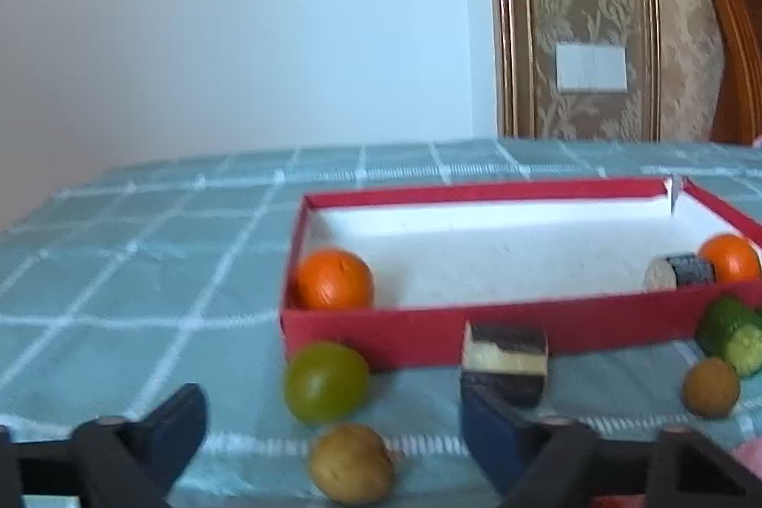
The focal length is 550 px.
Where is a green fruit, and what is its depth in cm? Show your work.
Location: (325, 381)
Edge pixels: (284, 381), (371, 387)
Size in pixels = sqrt((371 - 284)**2 + (387 - 381)**2) = 87 px
Actual size ~ 3.5 cm
Distance from the camera = focal length * actual size / size in pixels = 550 * 3.5 / 87 = 22.1 cm
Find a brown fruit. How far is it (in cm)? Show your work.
Location: (352, 464)
Edge pixels: (308, 465), (395, 465)
Size in pixels = 395 - 308 = 87 px
Actual size ~ 2.8 cm
Distance from the camera = focal length * actual size / size in pixels = 550 * 2.8 / 87 = 17.7 cm
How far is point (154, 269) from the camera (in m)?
0.383
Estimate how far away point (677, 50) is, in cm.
101.1
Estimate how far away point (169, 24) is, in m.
0.837
